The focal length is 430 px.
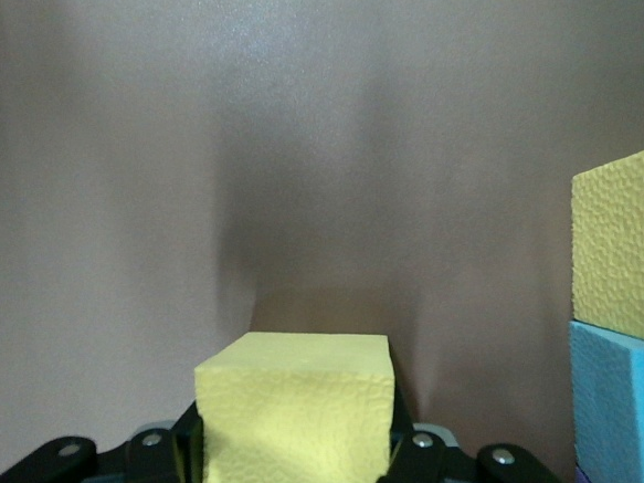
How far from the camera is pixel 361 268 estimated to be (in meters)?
0.182

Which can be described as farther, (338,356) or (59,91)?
(59,91)

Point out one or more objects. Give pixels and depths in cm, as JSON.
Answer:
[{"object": "light blue cube", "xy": [627, 408], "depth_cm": 12.4}, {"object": "yellow block", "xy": [297, 424], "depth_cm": 11.9}]

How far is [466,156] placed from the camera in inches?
7.05

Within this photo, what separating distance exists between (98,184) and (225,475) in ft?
0.451

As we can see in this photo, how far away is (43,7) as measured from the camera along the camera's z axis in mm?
195

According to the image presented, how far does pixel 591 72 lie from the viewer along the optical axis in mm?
175

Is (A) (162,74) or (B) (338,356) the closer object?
(B) (338,356)

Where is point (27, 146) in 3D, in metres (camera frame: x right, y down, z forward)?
(-0.133, -0.043, 0.196)

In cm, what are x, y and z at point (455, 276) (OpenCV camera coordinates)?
(5.6, 1.5, 17.9)

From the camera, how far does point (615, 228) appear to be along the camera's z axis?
0.146 m

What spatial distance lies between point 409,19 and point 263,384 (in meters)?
0.157

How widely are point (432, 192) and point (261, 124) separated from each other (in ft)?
0.259

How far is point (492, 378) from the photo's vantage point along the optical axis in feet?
0.580

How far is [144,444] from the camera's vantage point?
11.1cm

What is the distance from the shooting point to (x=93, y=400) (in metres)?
0.192

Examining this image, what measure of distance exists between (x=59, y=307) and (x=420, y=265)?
16.2 centimetres

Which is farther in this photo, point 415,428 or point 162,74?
point 162,74
